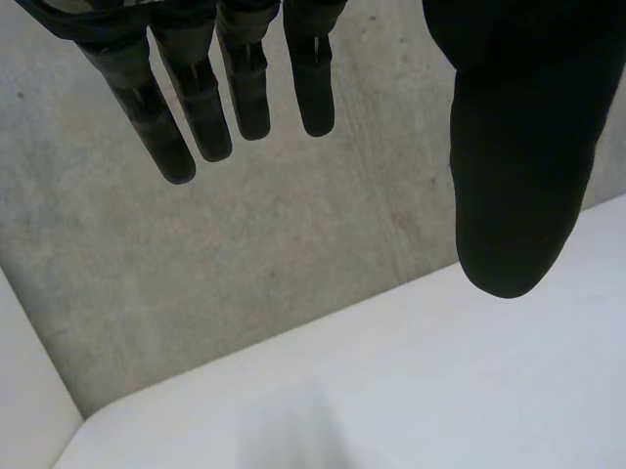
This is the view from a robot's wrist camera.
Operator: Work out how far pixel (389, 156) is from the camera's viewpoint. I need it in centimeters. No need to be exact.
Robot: 63 centimeters.
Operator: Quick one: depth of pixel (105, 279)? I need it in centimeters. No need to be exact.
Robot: 58 centimeters.
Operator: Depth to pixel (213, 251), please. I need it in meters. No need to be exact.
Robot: 0.61 meters.
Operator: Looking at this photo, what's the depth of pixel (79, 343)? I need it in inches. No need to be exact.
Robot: 23 inches.
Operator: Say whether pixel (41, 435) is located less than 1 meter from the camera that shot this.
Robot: Yes.
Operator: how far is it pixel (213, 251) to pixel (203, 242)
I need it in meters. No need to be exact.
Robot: 0.02 meters.
